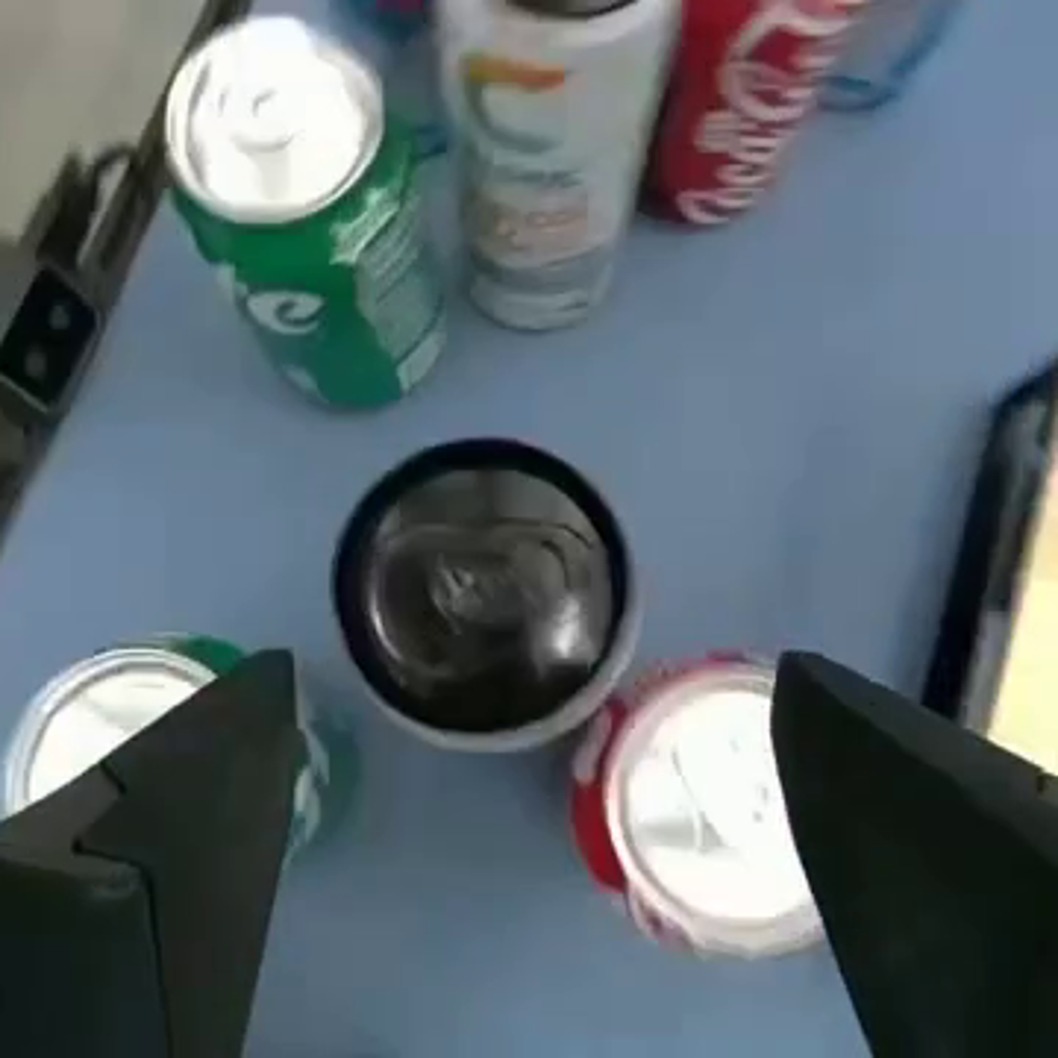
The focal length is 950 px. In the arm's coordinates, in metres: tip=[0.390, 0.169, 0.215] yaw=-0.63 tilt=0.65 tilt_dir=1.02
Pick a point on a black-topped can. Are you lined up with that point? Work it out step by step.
Black-topped can: pixel (483, 589)
Where the gripper would land if lowered straight down: (538, 737)
Gap right in the image ≈ -0.010 m
Gap up in the image ≈ 0.025 m
Image right, in the arm's axes = (cos(yaw), sin(yaw)) = (cos(-0.63), sin(-0.63)) = (0.808, -0.589)
Image up, in the arm's axes = (-sin(yaw), cos(yaw)) = (0.589, 0.808)
Move = gap right × image right + gap up × image up = -0.010 × (0.808, -0.589) + 0.025 × (0.589, 0.808) = (0.007, 0.026) m
Target = tip + move = (0.390, 0.169) + (0.007, 0.026) = (0.397, 0.195) m
Length of the move = √(0.007² + 0.026²) = 0.027 m
Lined up (within 0.02 m)? 0.027 ≥ 0.02, so no
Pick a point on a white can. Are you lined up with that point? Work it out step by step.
White can: pixel (533, 163)
Where the gripper would land if lowered straight down: (538, 737)
Gap right in the image ≈ 0.002 m
Gap up in the image ≈ 0.146 m
Image right, in the arm's axes = (cos(yaw), sin(yaw)) = (cos(-0.63), sin(-0.63)) = (0.808, -0.589)
Image up, in the arm's axes = (-sin(yaw), cos(yaw)) = (0.589, 0.808)
Move = gap right × image right + gap up × image up = 0.002 × (0.808, -0.589) + 0.146 × (0.589, 0.808) = (0.088, 0.117) m
Target = tip + move = (0.390, 0.169) + (0.088, 0.117) = (0.478, 0.286) m
Length of the move = √(0.088² + 0.117²) = 0.146 m
Lined up (within 0.02 m)? 0.146 ≥ 0.02, so no
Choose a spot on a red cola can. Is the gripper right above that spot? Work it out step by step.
Red cola can: pixel (756, 107)
Where the gripper would land if lowered straight down: (538, 737)
Gap right in the image ≈ 0.070 m
Gap up in the image ≈ 0.189 m
Image right, in the arm's axes = (cos(yaw), sin(yaw)) = (cos(-0.63), sin(-0.63)) = (0.808, -0.589)
Image up, in the arm's axes = (-sin(yaw), cos(yaw)) = (0.589, 0.808)
Move = gap right × image right + gap up × image up = 0.070 × (0.808, -0.589) + 0.189 × (0.589, 0.808) = (0.168, 0.111) m
Target = tip + move = (0.390, 0.169) + (0.168, 0.111) = (0.558, 0.280) m
Length of the move = √(0.168² + 0.111²) = 0.201 m
Lined up (within 0.02 m)? 0.201 ≥ 0.02, so no
